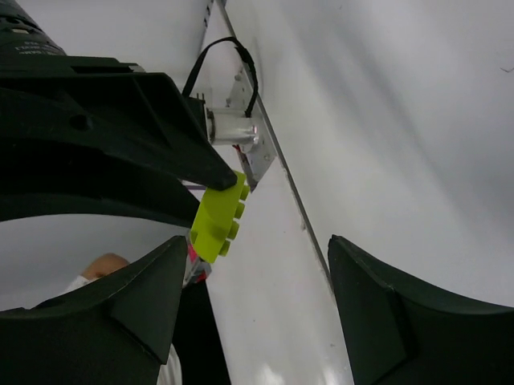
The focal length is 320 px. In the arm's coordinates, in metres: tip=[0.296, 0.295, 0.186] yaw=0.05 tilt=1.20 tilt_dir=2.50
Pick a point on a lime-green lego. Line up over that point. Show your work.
Lime-green lego: pixel (214, 224)
Going straight down, the gripper lands at: (491, 198)
Gap right in the image ≈ -0.022 m
Gap up in the image ≈ 0.004 m
Image right, in the arm's axes = (cos(yaw), sin(yaw)) = (cos(0.05), sin(0.05)) = (0.999, 0.050)
Image up, in the arm's axes = (-sin(yaw), cos(yaw)) = (-0.050, 0.999)
Move = gap right × image right + gap up × image up = -0.022 × (0.999, 0.050) + 0.004 × (-0.050, 0.999) = (-0.022, 0.003) m
New position = tip + move = (0.296, 0.295) + (-0.022, 0.003) = (0.274, 0.298) m
Length of the move = √((-0.022)² + 0.003²) = 0.022 m
Lined up before moving (within 0.02 m)? 0.022 ≥ 0.02, so no
